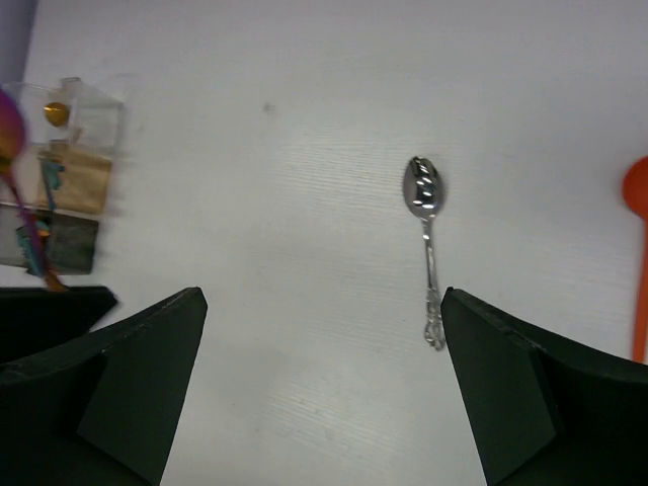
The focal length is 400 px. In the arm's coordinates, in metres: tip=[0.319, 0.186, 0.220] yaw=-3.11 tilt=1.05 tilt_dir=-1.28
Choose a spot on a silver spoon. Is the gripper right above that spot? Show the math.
Silver spoon: pixel (423, 194)
Spot straight below the gripper: (427, 296)
Offset right in the picture ≈ 0.004 m
Offset up in the picture ≈ 0.084 m
Picture right, in the arm's axes = (cos(yaw), sin(yaw)) = (cos(-3.11), sin(-3.11)) = (-1.000, -0.032)
Picture up, in the arm's axes = (-sin(yaw), cos(yaw)) = (0.032, -1.000)
Move = offset right × picture right + offset up × picture up = 0.004 × (-1.000, -0.032) + 0.084 × (0.032, -1.000) = (-0.001, -0.084) m
Goal = tip + move = (0.319, 0.186) + (-0.001, -0.084) = (0.318, 0.102) m
Length of the move = √((-0.001)² + (-0.084)²) = 0.084 m
Lined up (within 0.02 m)? 0.084 ≥ 0.02, so no
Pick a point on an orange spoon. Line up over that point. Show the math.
Orange spoon: pixel (635, 181)
Spot straight below the gripper: (427, 296)
Offset right in the picture ≈ 0.151 m
Offset up in the picture ≈ 0.078 m
Picture right, in the arm's axes = (cos(yaw), sin(yaw)) = (cos(-3.11), sin(-3.11)) = (-1.000, -0.032)
Picture up, in the arm's axes = (-sin(yaw), cos(yaw)) = (0.032, -1.000)
Move = offset right × picture right + offset up × picture up = 0.151 × (-1.000, -0.032) + 0.078 × (0.032, -1.000) = (-0.149, -0.083) m
Goal = tip + move = (0.319, 0.186) + (-0.149, -0.083) = (0.170, 0.103) m
Length of the move = √((-0.149)² + (-0.083)²) = 0.171 m
Lined up before moving (within 0.02 m)? 0.171 ≥ 0.02, so no
